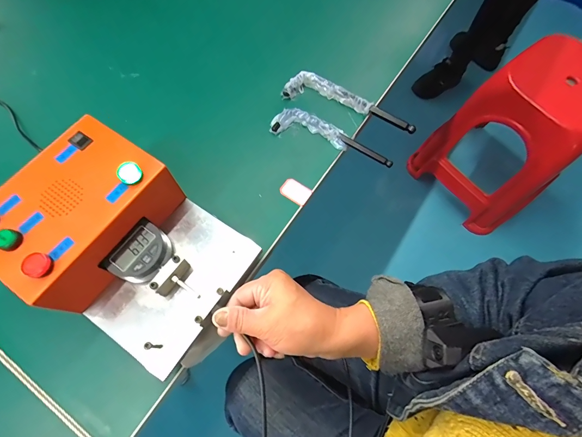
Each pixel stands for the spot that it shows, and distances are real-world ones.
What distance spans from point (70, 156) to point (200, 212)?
0.127m

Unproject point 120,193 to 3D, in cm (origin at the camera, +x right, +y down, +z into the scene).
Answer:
(-15.1, -2.2, 27.4)

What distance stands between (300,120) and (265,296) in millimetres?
243

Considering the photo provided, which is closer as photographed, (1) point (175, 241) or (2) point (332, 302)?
(1) point (175, 241)

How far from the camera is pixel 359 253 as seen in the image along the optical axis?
1.506 m

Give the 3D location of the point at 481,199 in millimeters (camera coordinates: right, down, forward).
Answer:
(650, -64, 1064)

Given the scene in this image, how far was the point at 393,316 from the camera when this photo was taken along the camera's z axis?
0.889 feet

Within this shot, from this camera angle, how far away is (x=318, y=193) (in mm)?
1448

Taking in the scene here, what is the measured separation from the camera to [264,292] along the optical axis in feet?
0.900

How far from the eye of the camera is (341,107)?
1.411ft

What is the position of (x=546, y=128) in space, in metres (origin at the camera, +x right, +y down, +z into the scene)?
(0.646, -0.227, 0.787)

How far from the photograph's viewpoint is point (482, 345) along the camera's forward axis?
0.223 meters

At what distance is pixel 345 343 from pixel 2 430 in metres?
0.317

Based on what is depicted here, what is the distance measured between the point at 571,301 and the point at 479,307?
8.9 cm

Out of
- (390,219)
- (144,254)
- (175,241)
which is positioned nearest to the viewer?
(144,254)

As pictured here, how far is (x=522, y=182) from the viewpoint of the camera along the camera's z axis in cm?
99.1

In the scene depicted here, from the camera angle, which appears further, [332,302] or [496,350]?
[332,302]

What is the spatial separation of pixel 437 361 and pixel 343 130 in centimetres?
29.2

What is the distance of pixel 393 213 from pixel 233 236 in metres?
1.167

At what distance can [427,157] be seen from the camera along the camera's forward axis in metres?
1.140

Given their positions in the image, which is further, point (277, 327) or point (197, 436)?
point (197, 436)

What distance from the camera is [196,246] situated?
32.2 cm

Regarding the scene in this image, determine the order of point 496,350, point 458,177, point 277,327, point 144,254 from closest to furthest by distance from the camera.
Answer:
point 496,350 < point 277,327 < point 144,254 < point 458,177
